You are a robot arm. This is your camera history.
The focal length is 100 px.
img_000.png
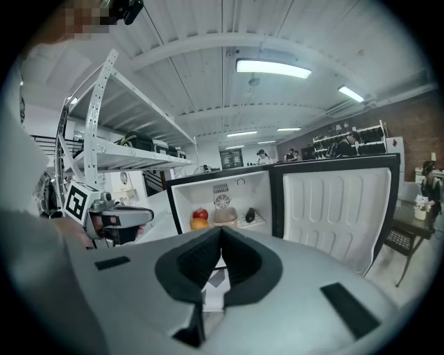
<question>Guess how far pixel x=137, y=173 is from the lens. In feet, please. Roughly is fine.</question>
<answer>That's 11 feet.</answer>
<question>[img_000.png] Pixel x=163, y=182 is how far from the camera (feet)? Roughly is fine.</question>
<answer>Estimated at 14 feet.</answer>
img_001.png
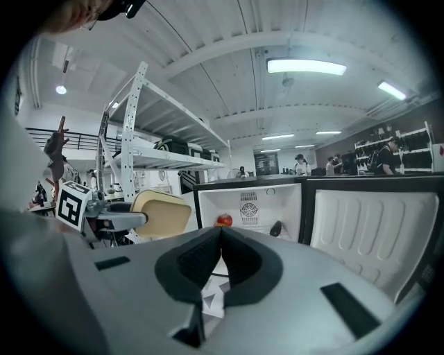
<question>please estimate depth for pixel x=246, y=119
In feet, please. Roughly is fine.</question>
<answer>Approximately 9 feet.</answer>
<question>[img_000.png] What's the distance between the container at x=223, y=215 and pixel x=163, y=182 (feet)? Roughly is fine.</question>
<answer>It's about 15 feet.</answer>
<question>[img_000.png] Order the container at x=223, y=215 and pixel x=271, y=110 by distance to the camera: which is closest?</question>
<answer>The container at x=223, y=215 is closer.</answer>
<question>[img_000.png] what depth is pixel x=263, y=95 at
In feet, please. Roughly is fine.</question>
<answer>Its depth is about 7 feet.</answer>
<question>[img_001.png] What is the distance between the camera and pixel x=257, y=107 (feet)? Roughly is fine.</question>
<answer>I'd estimate 8 feet.</answer>
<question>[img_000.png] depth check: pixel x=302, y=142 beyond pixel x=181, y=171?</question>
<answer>Yes.</answer>
